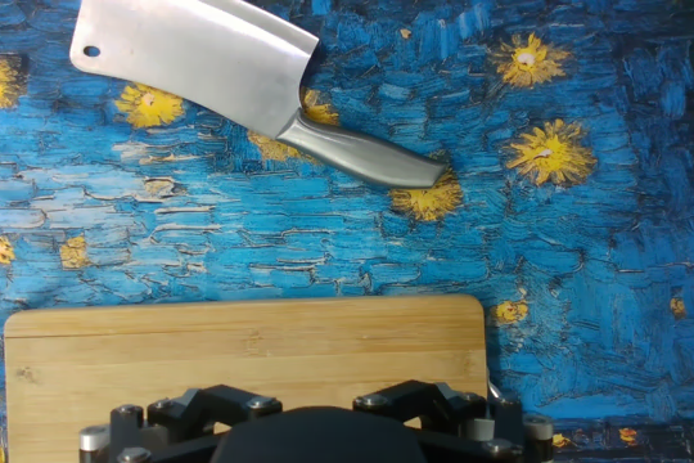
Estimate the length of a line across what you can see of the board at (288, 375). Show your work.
Actual size ≈ 33.2 cm
Edges: (7, 387), (485, 368)
Size in the image = sqrt((485 - 7)^2 + (387 - 368)^2) = 478 px
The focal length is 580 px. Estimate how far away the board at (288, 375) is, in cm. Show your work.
Distance from the camera = focal length * actual size / size in the image = 580 * 33.2 / 478 = 40.3 cm
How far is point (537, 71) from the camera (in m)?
0.427
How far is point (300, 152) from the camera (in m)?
0.424
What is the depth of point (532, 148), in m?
0.426
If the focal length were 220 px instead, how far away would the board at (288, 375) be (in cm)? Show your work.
Distance from the camera = focal length * actual size / size in the image = 220 * 33.2 / 478 = 15.3 cm
